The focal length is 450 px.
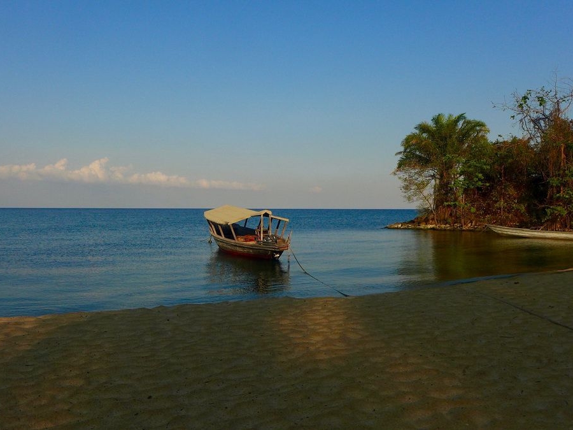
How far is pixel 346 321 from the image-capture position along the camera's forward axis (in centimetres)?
885

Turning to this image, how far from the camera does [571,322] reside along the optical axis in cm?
850

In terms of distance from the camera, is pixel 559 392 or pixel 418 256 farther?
pixel 418 256

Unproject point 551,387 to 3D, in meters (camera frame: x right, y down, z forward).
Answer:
(3.09, 2.03, 5.48)

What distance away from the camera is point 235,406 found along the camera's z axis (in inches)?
193

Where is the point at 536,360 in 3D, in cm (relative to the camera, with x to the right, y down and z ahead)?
(346, 203, 647)

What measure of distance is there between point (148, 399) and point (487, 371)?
4.32m

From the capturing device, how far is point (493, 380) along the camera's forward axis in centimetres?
571

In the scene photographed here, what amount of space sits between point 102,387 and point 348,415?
299 centimetres

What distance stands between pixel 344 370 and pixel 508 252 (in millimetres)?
22829

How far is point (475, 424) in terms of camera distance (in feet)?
14.9

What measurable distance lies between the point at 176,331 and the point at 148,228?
2409 inches

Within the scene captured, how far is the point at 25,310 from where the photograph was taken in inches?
496

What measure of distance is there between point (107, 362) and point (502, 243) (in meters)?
30.4

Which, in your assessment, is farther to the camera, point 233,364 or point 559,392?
point 233,364

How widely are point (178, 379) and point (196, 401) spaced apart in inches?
29.4

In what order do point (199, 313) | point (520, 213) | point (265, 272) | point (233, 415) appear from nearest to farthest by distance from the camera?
point (233, 415) → point (199, 313) → point (265, 272) → point (520, 213)

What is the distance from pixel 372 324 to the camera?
28.2 ft

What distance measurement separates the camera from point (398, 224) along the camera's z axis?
59402 millimetres

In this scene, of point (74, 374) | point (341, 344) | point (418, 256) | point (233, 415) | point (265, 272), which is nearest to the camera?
point (233, 415)

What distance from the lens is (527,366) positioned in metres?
6.23

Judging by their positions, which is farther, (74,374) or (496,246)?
(496,246)

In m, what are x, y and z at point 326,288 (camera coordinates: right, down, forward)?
(1.39, 2.58, 15.74)
